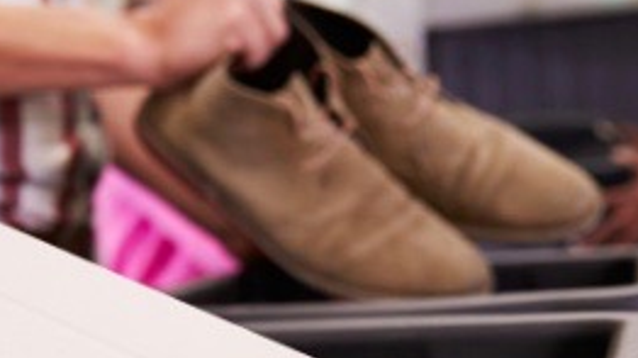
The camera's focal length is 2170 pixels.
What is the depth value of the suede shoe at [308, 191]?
150.2 cm
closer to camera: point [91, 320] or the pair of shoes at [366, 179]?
point [91, 320]
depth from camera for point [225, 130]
151.6 cm
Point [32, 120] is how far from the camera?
167.3 cm
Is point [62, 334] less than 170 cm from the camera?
yep
